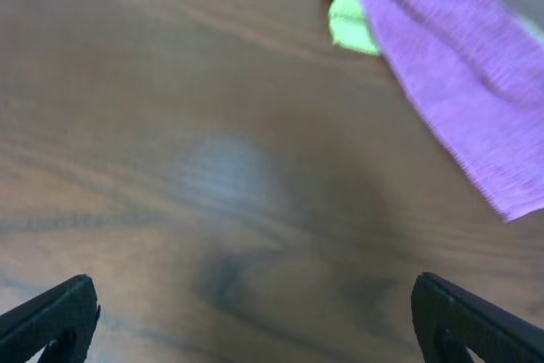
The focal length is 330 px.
The up/down offset of the cloth at (486, 82) from the tool axis, in the gripper frame, is 27 mm up.
Taken left-right from the claw, the cloth at (486, 82) is located 230 mm to the right.
The along-axis distance from the fingertips to the cloth at (486, 82) works out to 257 mm.
